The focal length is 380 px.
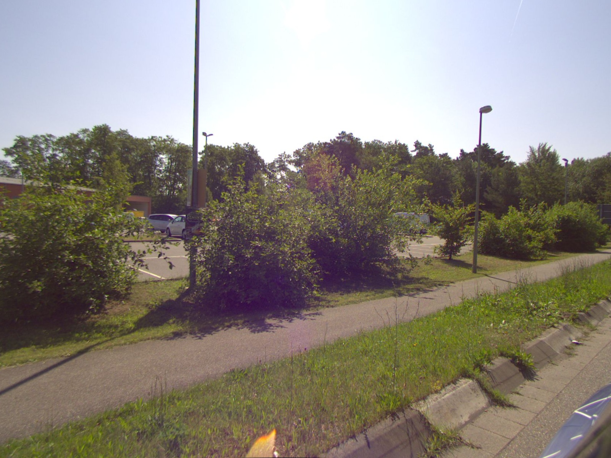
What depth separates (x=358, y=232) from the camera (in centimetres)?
1346

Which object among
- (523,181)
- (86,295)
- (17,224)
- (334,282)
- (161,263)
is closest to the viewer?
(17,224)

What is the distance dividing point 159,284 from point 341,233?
19.7 ft

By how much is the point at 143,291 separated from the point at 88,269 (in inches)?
69.4

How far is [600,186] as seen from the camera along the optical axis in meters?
63.0

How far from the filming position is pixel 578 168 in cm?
7427

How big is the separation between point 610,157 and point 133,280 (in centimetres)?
8281

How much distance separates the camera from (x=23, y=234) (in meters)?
6.03

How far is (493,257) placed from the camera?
21.6 m

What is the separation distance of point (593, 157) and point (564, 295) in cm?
8295

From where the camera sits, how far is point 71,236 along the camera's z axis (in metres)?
7.12

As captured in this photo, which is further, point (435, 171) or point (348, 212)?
point (435, 171)

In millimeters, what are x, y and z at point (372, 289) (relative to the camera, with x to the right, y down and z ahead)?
(1842, 1611, 10601)

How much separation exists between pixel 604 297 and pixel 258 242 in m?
7.11

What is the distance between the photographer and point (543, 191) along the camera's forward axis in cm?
6481

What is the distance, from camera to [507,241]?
902 inches

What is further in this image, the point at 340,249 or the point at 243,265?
the point at 340,249

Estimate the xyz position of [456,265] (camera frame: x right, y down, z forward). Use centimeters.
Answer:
(656, 152, 1703)

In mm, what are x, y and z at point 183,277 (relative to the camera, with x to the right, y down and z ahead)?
(-3290, 1246, 10034)

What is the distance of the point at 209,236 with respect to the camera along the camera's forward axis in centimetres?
867

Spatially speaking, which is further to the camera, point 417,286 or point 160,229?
point 417,286

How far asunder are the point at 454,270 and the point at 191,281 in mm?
10784

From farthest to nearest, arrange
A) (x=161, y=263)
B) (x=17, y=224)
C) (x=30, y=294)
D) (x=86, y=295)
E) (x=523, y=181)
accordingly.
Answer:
(x=523, y=181), (x=161, y=263), (x=86, y=295), (x=17, y=224), (x=30, y=294)
